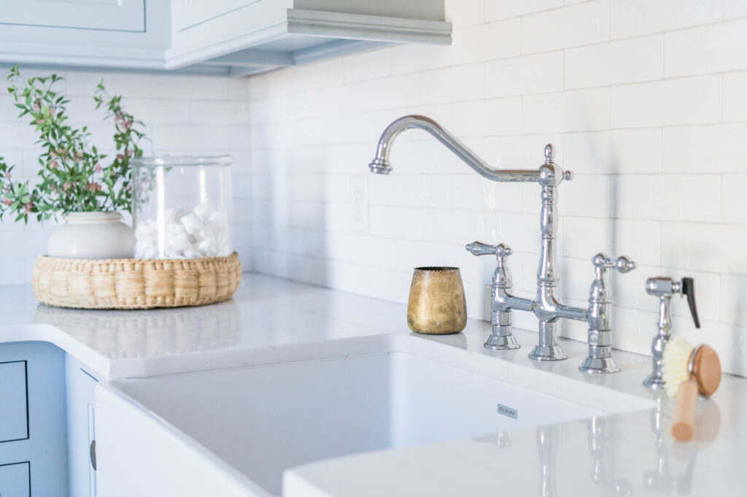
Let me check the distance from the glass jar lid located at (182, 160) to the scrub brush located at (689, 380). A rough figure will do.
4 feet
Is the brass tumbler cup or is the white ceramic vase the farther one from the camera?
the white ceramic vase
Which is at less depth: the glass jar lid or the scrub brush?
the scrub brush
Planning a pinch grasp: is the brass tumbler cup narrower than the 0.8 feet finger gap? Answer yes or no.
yes
